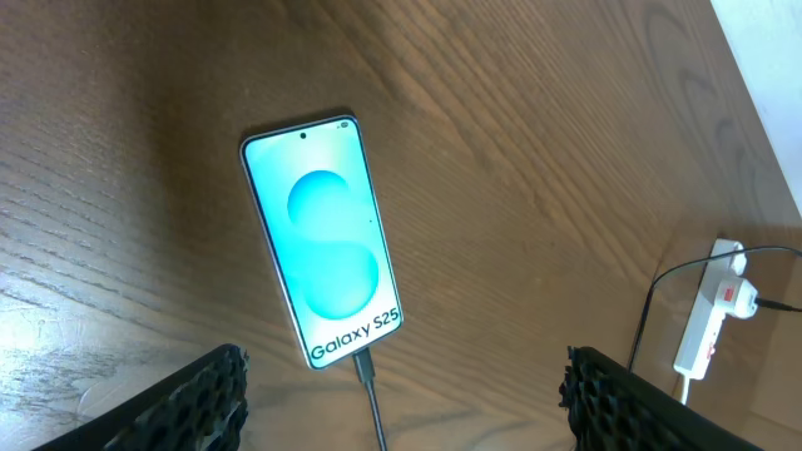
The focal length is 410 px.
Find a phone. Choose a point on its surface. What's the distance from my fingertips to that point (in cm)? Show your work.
Where the fingertips would meet: at (400, 370), depth ≈ 9.5 cm
Phone: at (305, 163), depth ≈ 22.6 cm
Forward = object depth − fingertip depth = 22.6 − 9.5 = 13.1 cm
Right of the fingertips ≈ -5.4 cm
Down from the fingertips ≈ -6.9 cm
Straight-line distance = √(forward² + right² + down²) = √(13.1² + (-5.4)² + (-6.9)²) = 15.8 cm
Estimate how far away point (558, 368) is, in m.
0.411
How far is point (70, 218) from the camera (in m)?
0.178
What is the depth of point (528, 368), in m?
0.383
